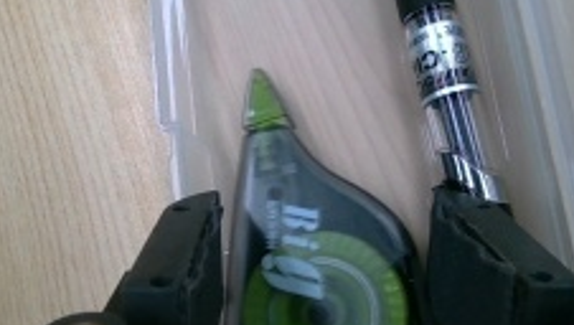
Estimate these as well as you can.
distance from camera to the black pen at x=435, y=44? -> 5 inches.
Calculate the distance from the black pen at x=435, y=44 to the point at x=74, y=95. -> 3 inches.
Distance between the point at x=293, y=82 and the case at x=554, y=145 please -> 2 inches.
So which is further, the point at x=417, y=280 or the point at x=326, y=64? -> The point at x=326, y=64.
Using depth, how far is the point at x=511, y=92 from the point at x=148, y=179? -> 3 inches.
